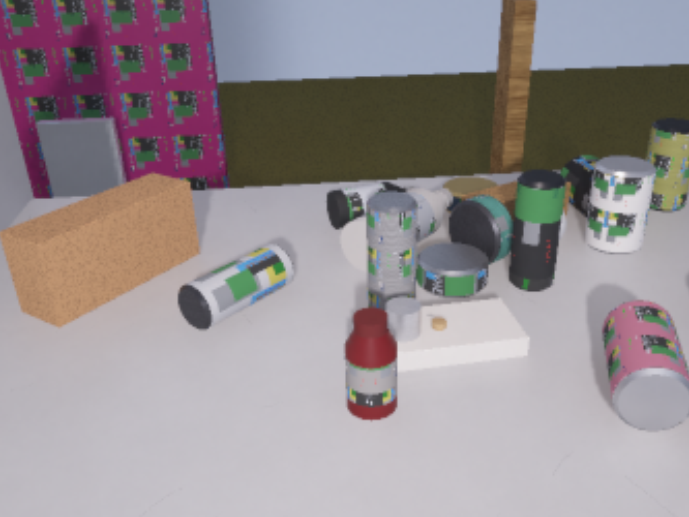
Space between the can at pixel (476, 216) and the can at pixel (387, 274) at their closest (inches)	5in
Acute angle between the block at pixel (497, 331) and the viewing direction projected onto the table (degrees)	82°
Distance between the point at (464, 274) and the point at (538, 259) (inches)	3in
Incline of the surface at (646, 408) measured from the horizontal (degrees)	90°
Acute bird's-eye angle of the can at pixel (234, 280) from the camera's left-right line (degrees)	50°
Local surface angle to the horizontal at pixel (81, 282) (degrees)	90°
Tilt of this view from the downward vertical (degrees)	64°
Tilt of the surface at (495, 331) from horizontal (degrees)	2°
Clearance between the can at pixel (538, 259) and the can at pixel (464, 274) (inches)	1in
